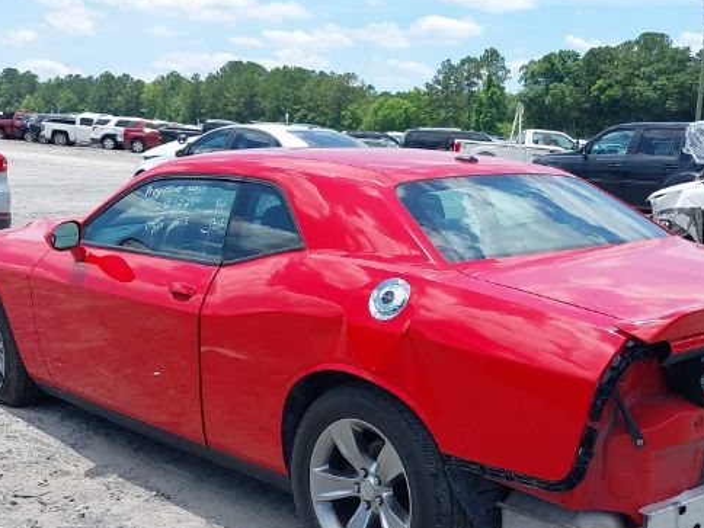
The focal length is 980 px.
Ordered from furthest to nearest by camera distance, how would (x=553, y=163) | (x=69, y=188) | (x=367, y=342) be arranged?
(x=69, y=188) → (x=553, y=163) → (x=367, y=342)

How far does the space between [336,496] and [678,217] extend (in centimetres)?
753

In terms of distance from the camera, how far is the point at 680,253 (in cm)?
400

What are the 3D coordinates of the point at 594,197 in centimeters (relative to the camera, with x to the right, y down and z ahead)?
(114, -31, 461)

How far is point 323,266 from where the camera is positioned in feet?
12.3

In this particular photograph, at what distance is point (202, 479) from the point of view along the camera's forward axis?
4.77 m

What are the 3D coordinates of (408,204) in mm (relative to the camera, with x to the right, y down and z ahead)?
(219, -230, 3837)

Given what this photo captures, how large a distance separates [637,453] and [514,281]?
73 centimetres

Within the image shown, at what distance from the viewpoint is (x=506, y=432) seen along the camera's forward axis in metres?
3.02

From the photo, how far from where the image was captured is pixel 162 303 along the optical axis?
434 centimetres

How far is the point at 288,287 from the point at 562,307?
1.17m

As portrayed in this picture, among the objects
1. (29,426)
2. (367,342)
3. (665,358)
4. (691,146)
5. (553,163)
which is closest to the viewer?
(665,358)

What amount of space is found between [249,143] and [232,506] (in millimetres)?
11382

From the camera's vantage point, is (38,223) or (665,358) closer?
(665,358)

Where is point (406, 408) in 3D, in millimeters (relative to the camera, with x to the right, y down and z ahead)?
(188, 496, 3355)

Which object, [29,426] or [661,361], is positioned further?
[29,426]

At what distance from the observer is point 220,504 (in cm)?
447

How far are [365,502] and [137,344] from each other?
1.50m

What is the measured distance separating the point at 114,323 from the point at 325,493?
1.52 m

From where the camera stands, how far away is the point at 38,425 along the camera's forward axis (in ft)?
18.1

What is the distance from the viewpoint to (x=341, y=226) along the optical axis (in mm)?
3849

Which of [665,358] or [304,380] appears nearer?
[665,358]

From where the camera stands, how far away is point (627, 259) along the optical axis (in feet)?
12.5
